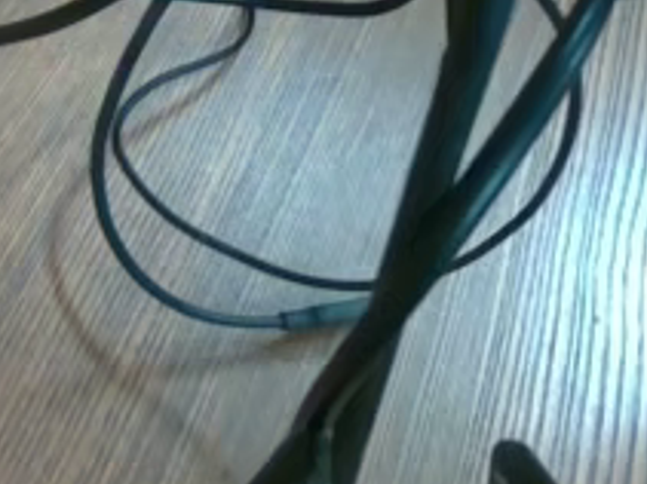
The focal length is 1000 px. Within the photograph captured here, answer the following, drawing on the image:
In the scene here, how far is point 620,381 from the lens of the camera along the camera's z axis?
426 mm

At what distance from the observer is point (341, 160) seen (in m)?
0.421

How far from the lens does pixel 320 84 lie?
1.427ft

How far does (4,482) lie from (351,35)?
0.238 m

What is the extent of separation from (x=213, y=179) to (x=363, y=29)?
0.114 meters

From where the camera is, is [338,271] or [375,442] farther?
[338,271]

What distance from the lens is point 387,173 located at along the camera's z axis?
0.427m

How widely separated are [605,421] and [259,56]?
0.697 feet

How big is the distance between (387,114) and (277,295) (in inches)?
4.15

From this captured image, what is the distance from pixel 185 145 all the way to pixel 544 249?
164 millimetres

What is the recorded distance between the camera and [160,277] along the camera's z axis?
37.1cm

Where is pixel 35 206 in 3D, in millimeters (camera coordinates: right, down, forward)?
(-101, -14, 365)

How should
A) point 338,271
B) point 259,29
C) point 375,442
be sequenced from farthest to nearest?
point 259,29 → point 338,271 → point 375,442

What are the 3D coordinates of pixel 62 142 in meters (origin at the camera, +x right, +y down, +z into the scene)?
(-0.096, -0.038, 0.379)

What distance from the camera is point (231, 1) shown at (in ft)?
1.385

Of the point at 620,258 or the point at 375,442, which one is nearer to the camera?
the point at 375,442

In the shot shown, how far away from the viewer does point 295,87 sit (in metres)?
0.429

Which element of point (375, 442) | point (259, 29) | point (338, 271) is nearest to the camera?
point (375, 442)

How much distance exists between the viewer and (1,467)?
0.326 metres

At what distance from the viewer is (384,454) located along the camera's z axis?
0.373m

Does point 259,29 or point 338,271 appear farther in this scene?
point 259,29

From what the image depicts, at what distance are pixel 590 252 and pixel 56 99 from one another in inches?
9.43

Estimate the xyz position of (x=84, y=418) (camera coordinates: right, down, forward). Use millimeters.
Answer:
(-77, 56, 341)
